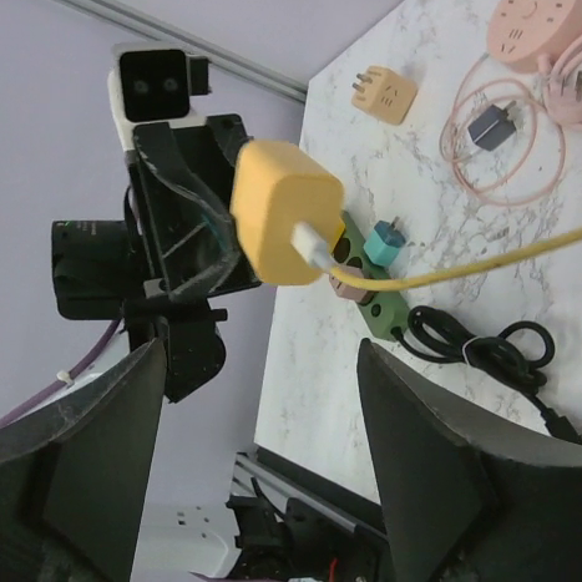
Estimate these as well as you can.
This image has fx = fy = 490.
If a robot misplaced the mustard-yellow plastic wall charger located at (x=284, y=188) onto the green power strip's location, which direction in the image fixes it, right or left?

left

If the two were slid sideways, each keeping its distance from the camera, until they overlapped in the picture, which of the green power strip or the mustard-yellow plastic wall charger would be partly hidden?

the green power strip

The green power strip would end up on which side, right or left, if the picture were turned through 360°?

right

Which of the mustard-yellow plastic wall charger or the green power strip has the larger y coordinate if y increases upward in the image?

the mustard-yellow plastic wall charger

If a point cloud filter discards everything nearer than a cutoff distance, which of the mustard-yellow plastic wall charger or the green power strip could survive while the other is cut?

the green power strip

